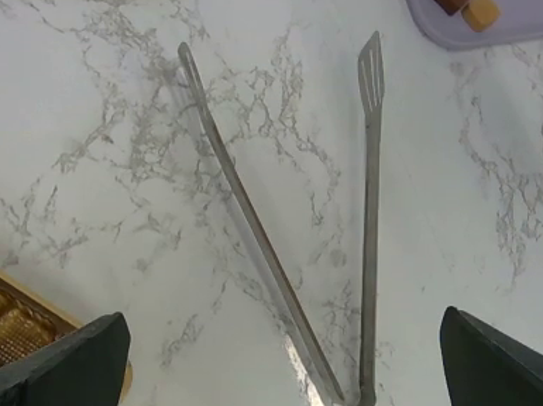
Q1. How far away from the viewer does the point at <303, 189> sit in cm?
A1. 39.7

Q2. What depth does the camera see the point at <319, 123> at in cm?
A2. 41.5

Q3. what is distance between the point at <261, 95> and the point at <446, 54>
Report lengths in cm.
A3. 16.3

Q4. distance the point at <319, 123> and the point at <78, 47>
Report lengths in cm.
A4. 17.6

